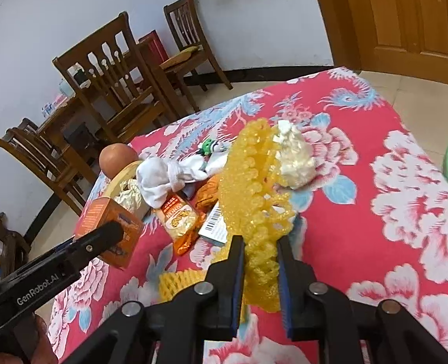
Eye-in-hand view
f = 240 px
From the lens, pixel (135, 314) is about 0.065 m away.
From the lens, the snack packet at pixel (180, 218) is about 0.257 m away.
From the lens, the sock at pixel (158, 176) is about 0.274 m away.
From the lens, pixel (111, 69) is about 0.960 m away.
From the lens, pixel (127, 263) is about 0.192 m away.
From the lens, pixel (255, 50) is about 1.583 m away.
